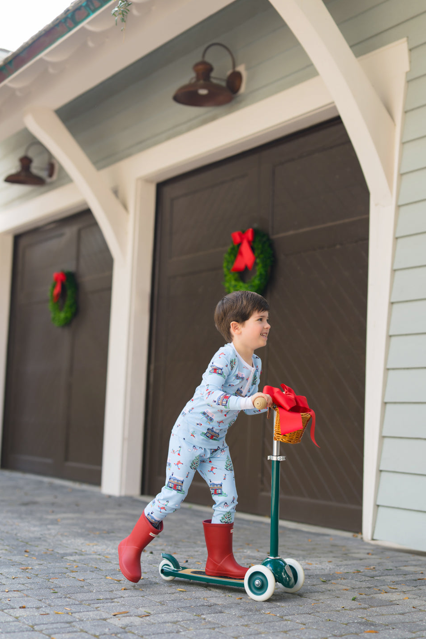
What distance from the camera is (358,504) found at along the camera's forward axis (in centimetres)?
490

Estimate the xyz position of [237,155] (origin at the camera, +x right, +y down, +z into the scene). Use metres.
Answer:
(0.21, -1.44, 6.22)

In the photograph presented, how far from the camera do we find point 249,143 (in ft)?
19.5

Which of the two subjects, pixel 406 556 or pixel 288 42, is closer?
pixel 406 556

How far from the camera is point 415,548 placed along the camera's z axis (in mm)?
4197

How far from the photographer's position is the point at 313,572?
349 cm

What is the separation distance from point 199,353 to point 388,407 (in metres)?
2.36

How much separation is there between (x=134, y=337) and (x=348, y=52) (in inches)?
139

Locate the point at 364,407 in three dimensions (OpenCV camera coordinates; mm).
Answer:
(1041, 602, 4842)

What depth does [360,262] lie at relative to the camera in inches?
198

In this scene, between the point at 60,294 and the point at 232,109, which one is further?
the point at 60,294

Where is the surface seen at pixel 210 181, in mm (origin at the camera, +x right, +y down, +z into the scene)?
(-25, -1271, 6519)

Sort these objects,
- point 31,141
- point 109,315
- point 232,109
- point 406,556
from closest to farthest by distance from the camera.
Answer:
point 406,556 → point 232,109 → point 109,315 → point 31,141

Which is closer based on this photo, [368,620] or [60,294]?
[368,620]

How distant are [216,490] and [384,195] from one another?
242 centimetres

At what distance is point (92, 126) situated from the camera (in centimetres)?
803

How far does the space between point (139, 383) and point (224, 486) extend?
394cm

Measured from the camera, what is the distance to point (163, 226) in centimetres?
709

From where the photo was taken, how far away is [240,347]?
3.12 meters

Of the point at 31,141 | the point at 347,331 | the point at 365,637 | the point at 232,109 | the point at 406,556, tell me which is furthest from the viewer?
the point at 31,141

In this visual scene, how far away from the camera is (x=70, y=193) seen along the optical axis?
8.26 m

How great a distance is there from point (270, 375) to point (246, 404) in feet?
9.42

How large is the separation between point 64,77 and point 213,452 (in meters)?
4.23
